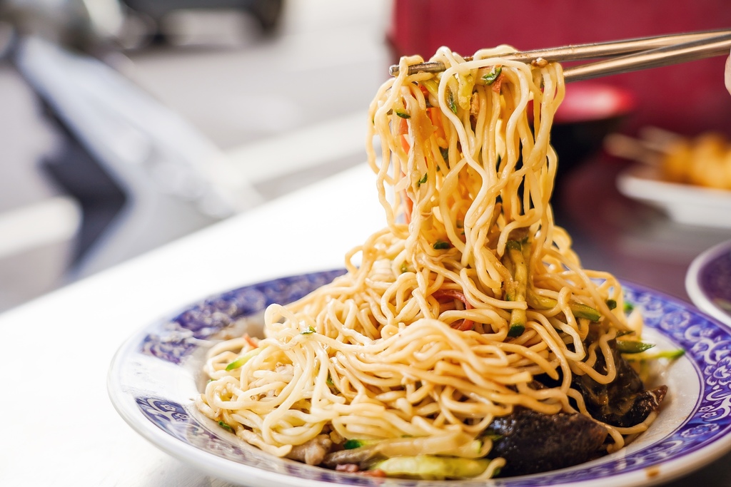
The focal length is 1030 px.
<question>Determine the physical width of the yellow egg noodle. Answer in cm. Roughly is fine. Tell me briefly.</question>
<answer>To fit around the yellow egg noodle, the fingers should spread 18 cm.</answer>
